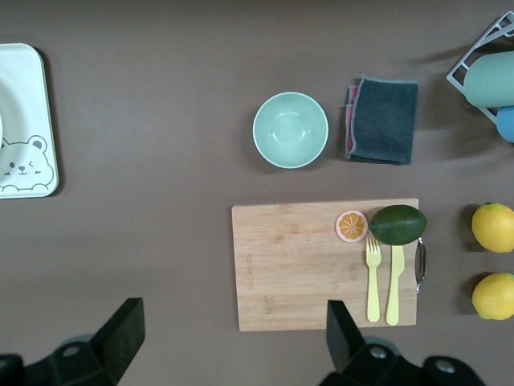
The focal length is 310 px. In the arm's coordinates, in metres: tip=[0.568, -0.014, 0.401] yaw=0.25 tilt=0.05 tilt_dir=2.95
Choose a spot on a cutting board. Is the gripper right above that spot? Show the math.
Cutting board: at (295, 265)
Spot straight below the gripper: (260, 206)
Error right in the image ≈ 0.063 m
Error up in the image ≈ -0.110 m
Image right, in the arm's axes = (cos(yaw), sin(yaw)) = (cos(0.25), sin(0.25)) = (0.969, 0.247)
Image up, in the arm's axes = (-sin(yaw), cos(yaw)) = (-0.247, 0.969)
Move = error right × image right + error up × image up = 0.063 × (0.969, 0.247) + (-0.110) × (-0.247, 0.969) = (0.088, -0.091) m
New position = tip + move = (0.568, -0.014) + (0.088, -0.091) = (0.656, -0.105) m
Length of the move = √(0.088² + (-0.091)²) = 0.127 m
Lined up (within 0.02 m)? 0.127 ≥ 0.02, so no
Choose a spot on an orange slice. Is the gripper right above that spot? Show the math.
Orange slice: at (352, 221)
Spot straight below the gripper: (260, 206)
Error right in the image ≈ 0.163 m
Error up in the image ≈ -0.027 m
Image right, in the arm's axes = (cos(yaw), sin(yaw)) = (cos(0.25), sin(0.25)) = (0.969, 0.247)
Image up, in the arm's axes = (-sin(yaw), cos(yaw)) = (-0.247, 0.969)
Move = error right × image right + error up × image up = 0.163 × (0.969, 0.247) + (-0.027) × (-0.247, 0.969) = (0.165, 0.014) m
New position = tip + move = (0.568, -0.014) + (0.165, 0.014) = (0.733, 0.000) m
Length of the move = √(0.165² + 0.014²) = 0.166 m
Lined up (within 0.02 m)? 0.166 ≥ 0.02, so no
